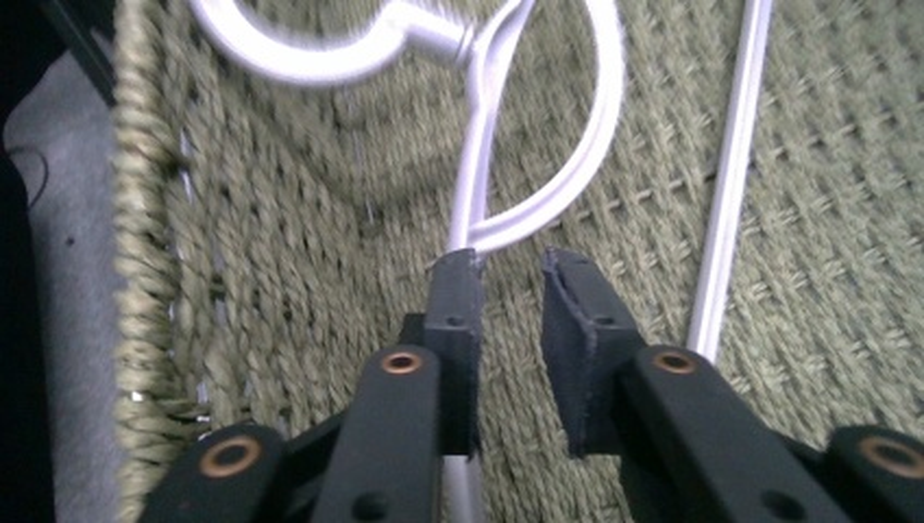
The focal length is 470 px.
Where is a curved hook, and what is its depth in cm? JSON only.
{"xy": [312, 66], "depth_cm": 12.9}
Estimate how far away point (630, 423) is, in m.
0.071
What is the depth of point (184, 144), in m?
0.095
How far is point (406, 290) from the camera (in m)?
0.189
